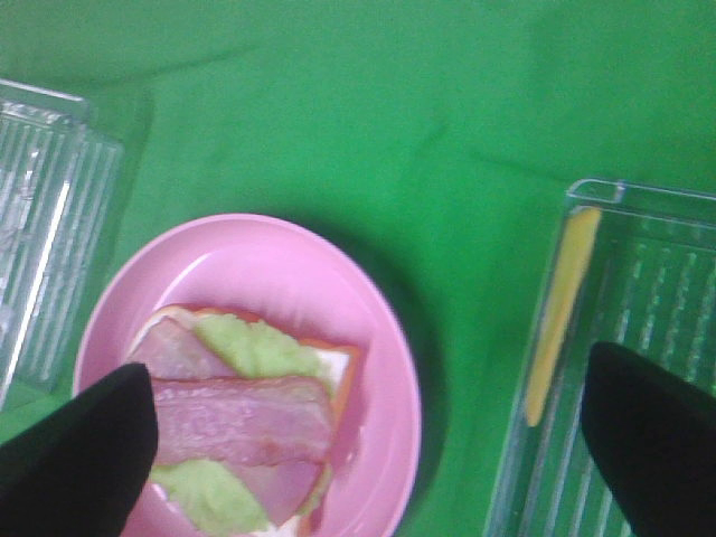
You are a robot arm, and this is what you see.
Checking the spot at (542, 384) against the spot at (84, 272), the farther from the camera turns out to be the spot at (84, 272).
From where the picture was taken, the spot at (258, 281) is about 33 centimeters away.
The depth gap between the spot at (245, 27) and the farther spot at (6, 75) is 6 centimeters.
The camera sees the spot at (620, 170) at a depth of 28 centimeters.
The spot at (245, 27) and the spot at (620, 170) are 24 centimeters apart.
The depth at the spot at (680, 35) is 28 centimeters.
Going straight from the spot at (542, 384) to the spot at (680, 35) covers 18 centimeters.
